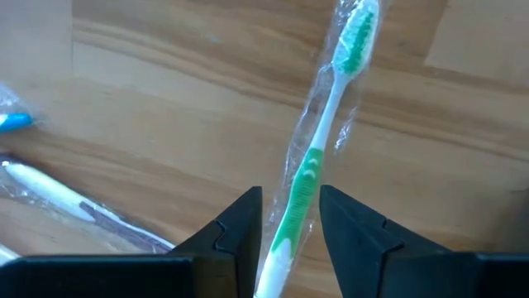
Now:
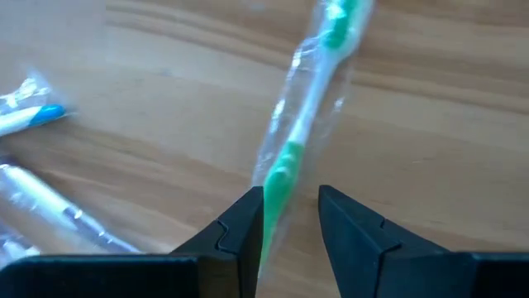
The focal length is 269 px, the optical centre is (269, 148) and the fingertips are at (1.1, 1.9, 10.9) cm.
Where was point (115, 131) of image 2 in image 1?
[86, 138]
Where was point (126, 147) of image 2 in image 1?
[100, 153]
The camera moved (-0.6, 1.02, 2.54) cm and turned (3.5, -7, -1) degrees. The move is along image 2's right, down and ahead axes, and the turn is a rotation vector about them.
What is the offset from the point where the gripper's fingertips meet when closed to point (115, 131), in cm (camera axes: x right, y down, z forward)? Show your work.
Match in image 1: (86, 138)
Lens distortion: small
Corrected for the turn = (86, 138) rotated by (-3.5, 7, 1) degrees = (131, 152)
Shift in y = 152 - 131 = 21 px
Pixels from centre = 152 - 148 = 4 px
Depth = (focal length * move down - pixels from centre * move ahead) / shift = (269 * 1.02 - 4 * 2.54) / 21 = (274.38 - 10.16) / 21 = 264.22 / 21 = 12.6 cm
Right of the camera = (x - centre x) * depth / focal length = (115 - 269) * 12.6 / 269 = -7.2 cm
Down from the camera = (y - centre y) * depth / focal length = (131 - 148) * 12.6 / 269 = -0.8 cm
From the fingertips = (right, down, depth) - fingertips = (-7.2, -0.8, 12.6) - (1.1, 1.9, 10.9) = (-8.3, -2.7, 1.7) cm
Between the fingers? no
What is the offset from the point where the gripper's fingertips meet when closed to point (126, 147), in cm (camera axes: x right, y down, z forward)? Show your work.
Match in image 1: (100, 153)
Lens distortion: small
Corrected for the turn = (100, 153) rotated by (-3.5, 7, 1) degrees = (142, 166)
Shift in y = 166 - 147 = 19 px
Pixels from centre = 166 - 148 = 18 px
Depth = (focal length * move down - pixels from centre * move ahead) / shift = (269 * 1.02 - 18 * 2.54) / 19 = (274.38 - 45.72) / 19 = 228.66 / 19 = 12.0 cm
Right of the camera = (x - centre x) * depth / focal length = (126 - 269) * 12.0 / 269 = -6.4 cm
Down from the camera = (y - centre y) * depth / focal length = (147 - 148) * 12.0 / 269 = 0.0 cm
From the fingertips = (right, down, depth) - fingertips = (-6.4, 0.0, 12.0) - (1.1, 1.9, 10.9) = (-7.5, -1.9, 1.1) cm
Between the fingers? no
